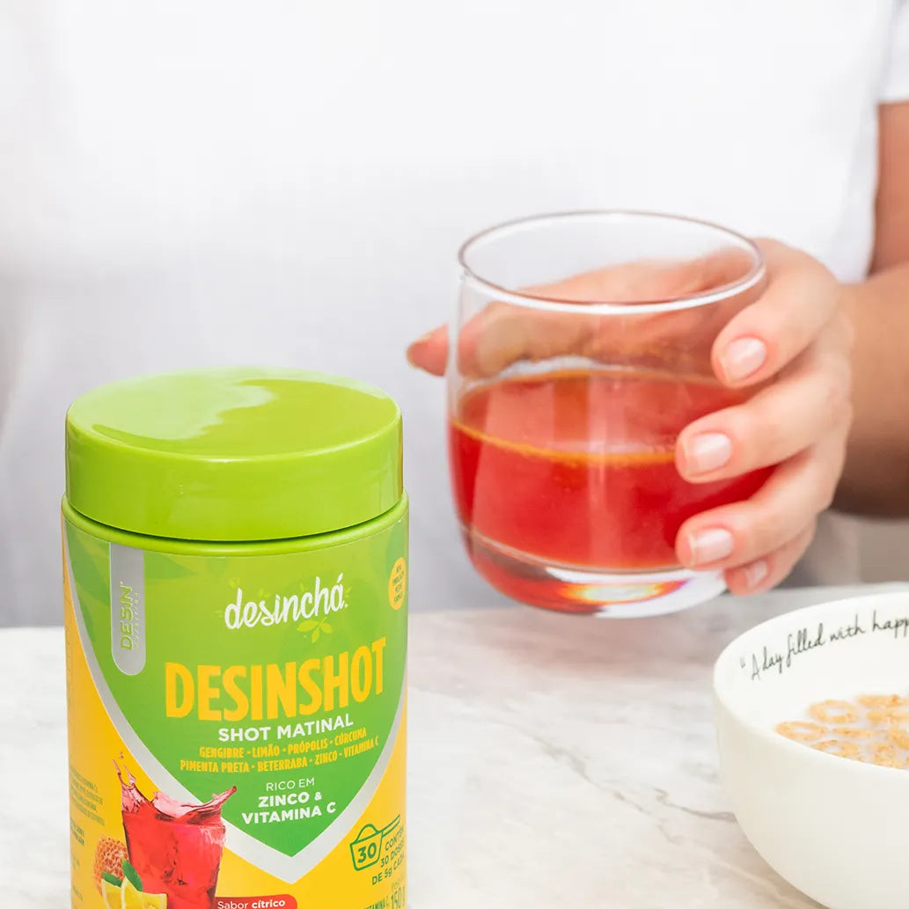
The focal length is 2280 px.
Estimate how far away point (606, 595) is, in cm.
65.4
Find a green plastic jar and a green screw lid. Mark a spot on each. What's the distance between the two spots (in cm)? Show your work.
Green plastic jar: at (236, 676), depth ≈ 48.2 cm
Green screw lid: at (234, 453), depth ≈ 47.5 cm
Offset in the image plane ≈ 4.7 cm
Depth offset = 48.2 - 47.5 = 0.7 cm
Distance = sqrt(offset in the image plane^2 + depth offset^2) = sqrt(4.7^2 + 0.7^2) = 4.8 cm
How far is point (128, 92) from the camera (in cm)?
80.6
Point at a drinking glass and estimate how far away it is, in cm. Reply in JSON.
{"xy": [590, 401], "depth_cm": 63.6}
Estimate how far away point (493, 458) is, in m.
0.65
